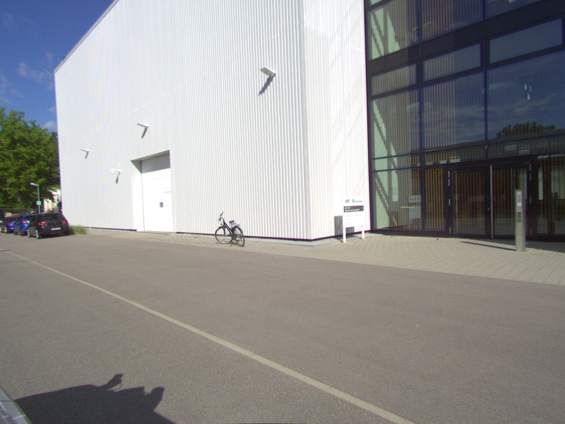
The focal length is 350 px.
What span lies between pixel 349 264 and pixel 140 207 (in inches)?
692

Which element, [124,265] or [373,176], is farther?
[373,176]

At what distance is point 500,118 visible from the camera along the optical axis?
11259 mm

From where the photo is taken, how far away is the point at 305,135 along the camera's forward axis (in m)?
11.9

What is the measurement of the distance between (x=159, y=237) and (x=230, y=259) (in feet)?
31.7

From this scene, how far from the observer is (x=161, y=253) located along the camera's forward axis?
11.7m

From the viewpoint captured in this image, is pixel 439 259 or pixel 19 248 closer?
pixel 439 259

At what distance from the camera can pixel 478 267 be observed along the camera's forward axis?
7267 millimetres

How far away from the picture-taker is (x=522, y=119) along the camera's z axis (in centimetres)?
1085

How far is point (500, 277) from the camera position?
20.6ft

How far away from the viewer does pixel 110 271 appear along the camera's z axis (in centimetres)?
888

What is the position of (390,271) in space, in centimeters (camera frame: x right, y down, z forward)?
(220, 118, 729)

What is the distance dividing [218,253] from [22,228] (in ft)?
67.2

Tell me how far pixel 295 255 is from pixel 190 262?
291 cm

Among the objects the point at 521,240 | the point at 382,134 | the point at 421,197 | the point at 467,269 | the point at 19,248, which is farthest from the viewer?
the point at 19,248

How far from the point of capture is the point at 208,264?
9.16 metres

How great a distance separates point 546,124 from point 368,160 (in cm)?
579

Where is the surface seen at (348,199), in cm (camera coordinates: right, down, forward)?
(222, -40, 1197)

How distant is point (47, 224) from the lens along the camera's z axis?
67.3ft

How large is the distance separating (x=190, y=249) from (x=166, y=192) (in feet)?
28.7

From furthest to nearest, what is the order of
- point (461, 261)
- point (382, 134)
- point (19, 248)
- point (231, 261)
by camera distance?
point (19, 248) > point (382, 134) > point (231, 261) > point (461, 261)

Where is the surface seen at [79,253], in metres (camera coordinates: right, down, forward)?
(-7.75, 1.54, 13.16)

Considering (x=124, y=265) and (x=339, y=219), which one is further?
(x=339, y=219)
